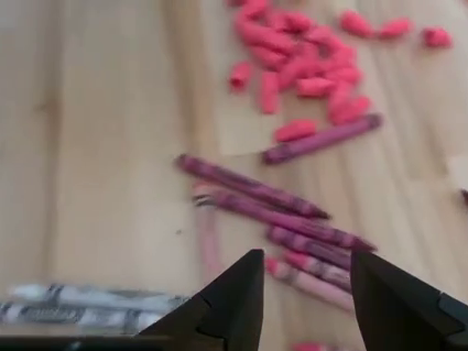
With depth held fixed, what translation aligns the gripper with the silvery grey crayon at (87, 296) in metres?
0.103 left, 0.048 down

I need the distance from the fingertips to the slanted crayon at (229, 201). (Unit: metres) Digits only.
0.095

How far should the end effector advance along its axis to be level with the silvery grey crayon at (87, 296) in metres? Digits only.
0.048

